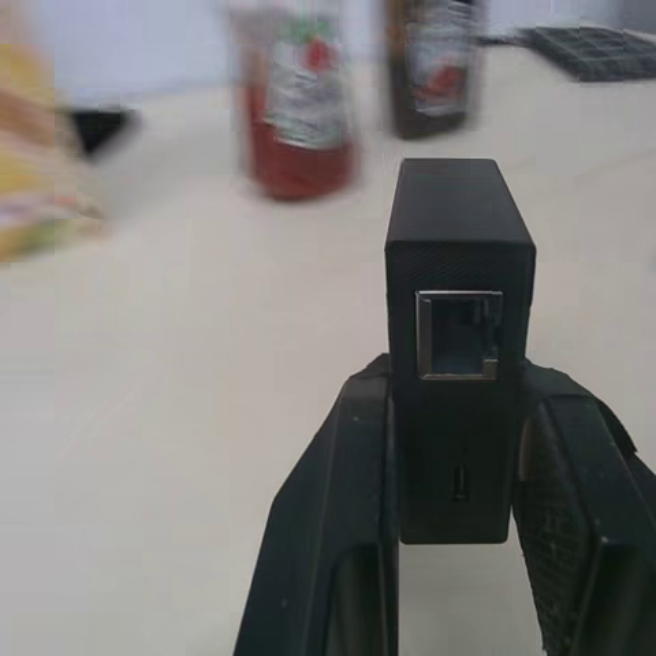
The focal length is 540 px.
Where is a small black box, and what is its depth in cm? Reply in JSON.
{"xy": [458, 286], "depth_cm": 7.3}
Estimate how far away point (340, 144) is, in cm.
31.4
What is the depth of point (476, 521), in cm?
8.8
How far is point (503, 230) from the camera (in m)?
0.074
